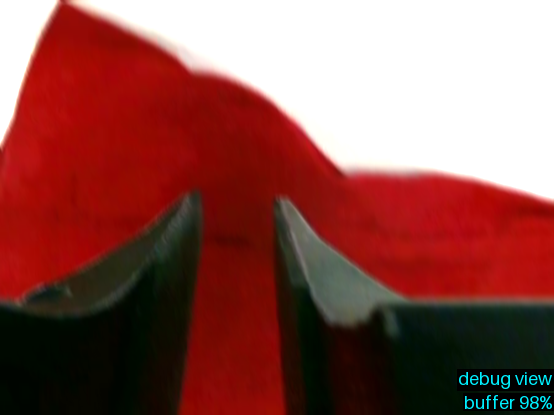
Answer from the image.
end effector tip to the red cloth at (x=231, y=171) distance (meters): 0.057
